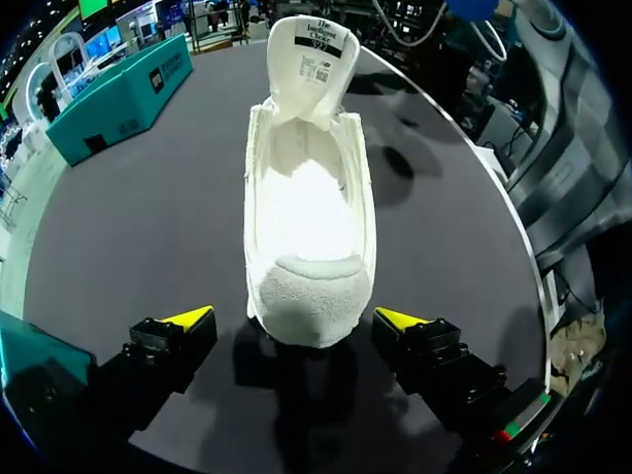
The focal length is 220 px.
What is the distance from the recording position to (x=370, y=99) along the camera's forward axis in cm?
35.4

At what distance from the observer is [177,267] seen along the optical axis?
185 mm

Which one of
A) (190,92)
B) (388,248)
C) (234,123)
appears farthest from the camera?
(190,92)

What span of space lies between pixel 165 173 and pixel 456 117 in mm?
2512

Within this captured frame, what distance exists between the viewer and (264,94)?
13.44 inches

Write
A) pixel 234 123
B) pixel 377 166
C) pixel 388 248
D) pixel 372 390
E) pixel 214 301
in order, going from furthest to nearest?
pixel 234 123
pixel 377 166
pixel 388 248
pixel 214 301
pixel 372 390

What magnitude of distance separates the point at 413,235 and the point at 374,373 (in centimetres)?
14.5

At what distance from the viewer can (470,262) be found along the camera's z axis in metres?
0.209

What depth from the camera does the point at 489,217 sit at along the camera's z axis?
24.4 centimetres

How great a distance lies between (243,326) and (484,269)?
27.2 centimetres

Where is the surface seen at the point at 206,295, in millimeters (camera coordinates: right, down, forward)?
(-99, 54, 177)

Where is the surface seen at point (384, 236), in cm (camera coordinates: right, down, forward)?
(7.0, 0.0, 21.6)

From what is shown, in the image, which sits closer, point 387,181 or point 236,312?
point 236,312

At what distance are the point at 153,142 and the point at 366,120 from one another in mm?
365

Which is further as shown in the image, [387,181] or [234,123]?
[234,123]

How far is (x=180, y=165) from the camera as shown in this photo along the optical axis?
0.811ft

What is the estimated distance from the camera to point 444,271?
202 mm

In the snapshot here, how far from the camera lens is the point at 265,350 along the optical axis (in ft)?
0.527

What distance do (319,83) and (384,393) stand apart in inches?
10.39

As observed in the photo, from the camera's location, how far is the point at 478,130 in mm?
1488

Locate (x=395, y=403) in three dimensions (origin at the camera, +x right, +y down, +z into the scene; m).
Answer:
(0.073, 0.148, 0.143)

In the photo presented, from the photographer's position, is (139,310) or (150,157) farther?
(150,157)

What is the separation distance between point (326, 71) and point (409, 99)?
0.367m
